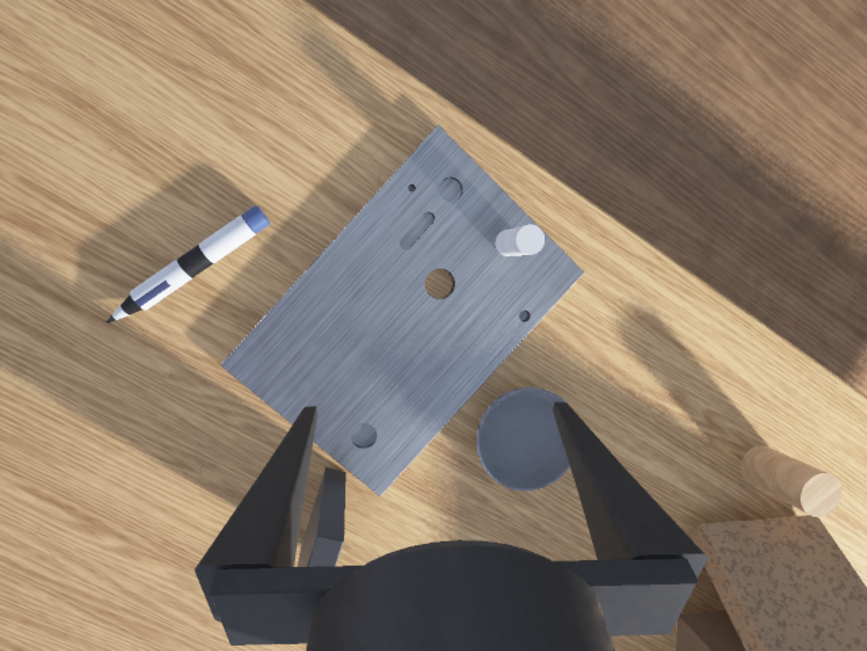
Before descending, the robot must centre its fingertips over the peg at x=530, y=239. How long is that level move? Roughly 10 cm.
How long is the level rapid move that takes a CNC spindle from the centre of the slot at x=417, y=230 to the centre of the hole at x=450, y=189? Roughly 3 cm.
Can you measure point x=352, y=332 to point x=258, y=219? Roughly 9 cm.
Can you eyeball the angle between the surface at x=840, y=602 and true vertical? Roughly 38°.
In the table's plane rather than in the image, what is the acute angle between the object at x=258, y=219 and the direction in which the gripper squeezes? Roughly 34°.
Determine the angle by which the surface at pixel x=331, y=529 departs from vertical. Roughly 0°.
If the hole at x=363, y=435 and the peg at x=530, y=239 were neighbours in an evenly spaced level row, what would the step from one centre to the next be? Roughly 16 cm.
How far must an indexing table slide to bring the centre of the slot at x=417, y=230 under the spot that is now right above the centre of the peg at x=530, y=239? Roughly 6 cm.
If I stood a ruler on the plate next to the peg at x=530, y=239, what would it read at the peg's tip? Roughly 4 cm.
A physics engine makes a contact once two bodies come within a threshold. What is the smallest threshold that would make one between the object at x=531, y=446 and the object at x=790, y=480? Roughly 14 cm.
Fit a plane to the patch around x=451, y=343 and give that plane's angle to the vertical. Roughly 90°.
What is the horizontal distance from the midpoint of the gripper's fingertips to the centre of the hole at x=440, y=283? Roughly 5 cm.
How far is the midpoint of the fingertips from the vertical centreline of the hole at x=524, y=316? Roughly 9 cm.
